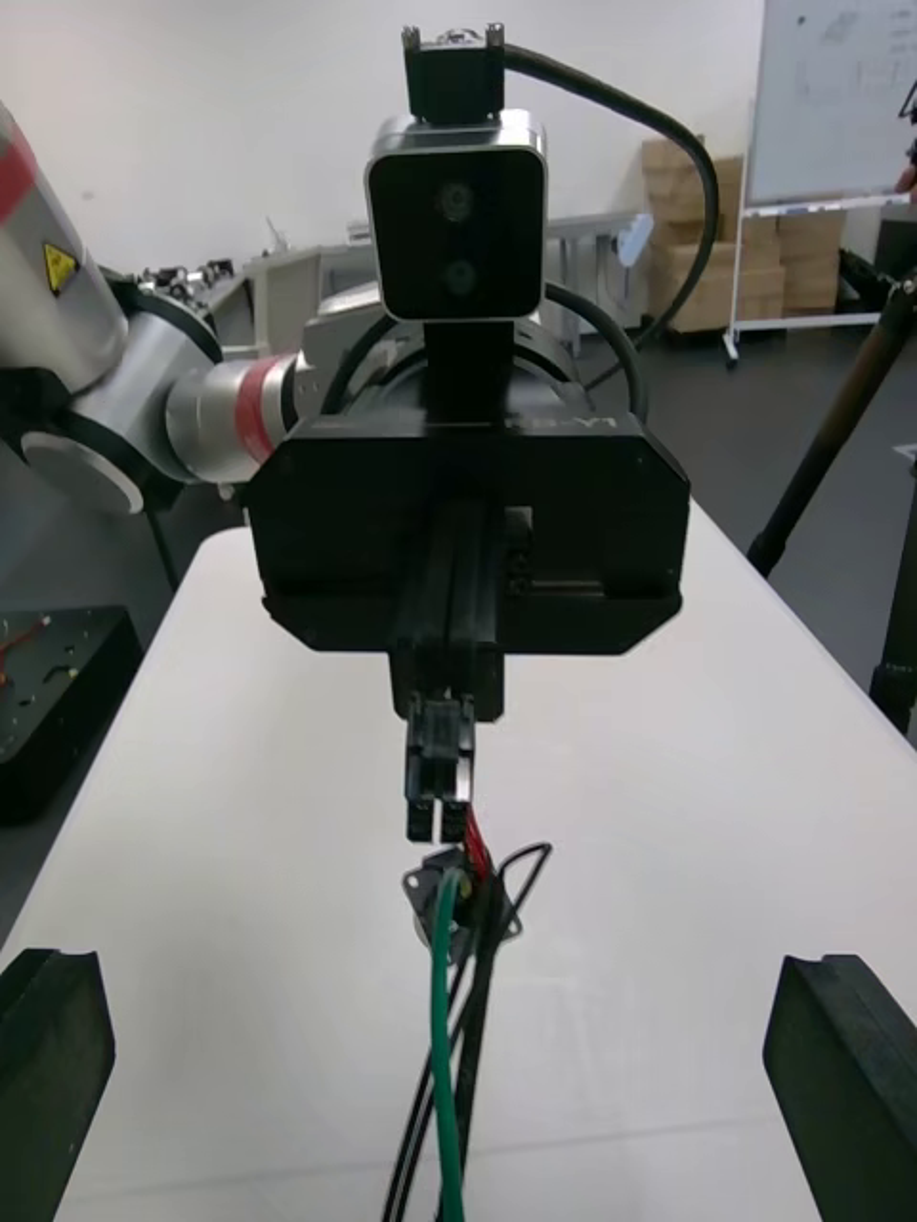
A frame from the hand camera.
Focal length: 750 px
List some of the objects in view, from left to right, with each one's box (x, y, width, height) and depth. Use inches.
1. black cable: [382, 842, 170, 380]; 15.6 in
2. cardboard box: [642, 139, 63, 84]; 179.6 in
3. cardboard box: [650, 258, 135, 76]; 177.6 in
4. whiteboard: [747, 0, 170, 204]; 150.5 in
5. cardboard box: [778, 212, 68, 51]; 173.0 in
6. cardboard box: [783, 252, 56, 65]; 178.5 in

